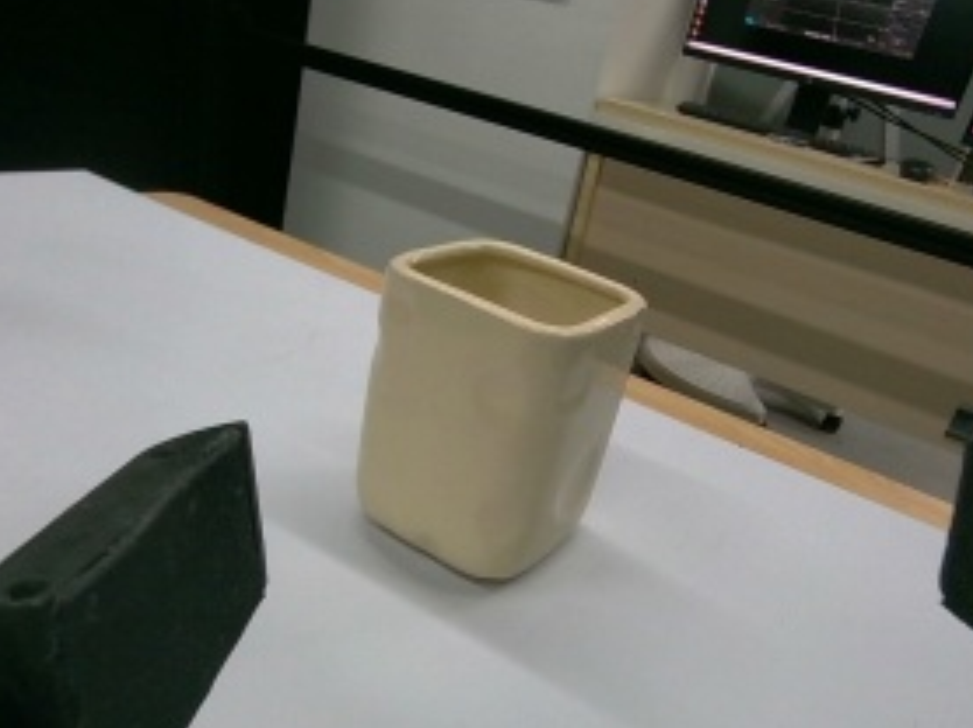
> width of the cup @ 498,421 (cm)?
9.2 centimeters
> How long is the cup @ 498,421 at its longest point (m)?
0.129 meters
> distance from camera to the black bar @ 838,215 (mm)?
1040 millimeters
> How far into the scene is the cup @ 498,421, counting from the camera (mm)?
252 millimeters
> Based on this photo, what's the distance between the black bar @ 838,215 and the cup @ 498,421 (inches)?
36.9 inches
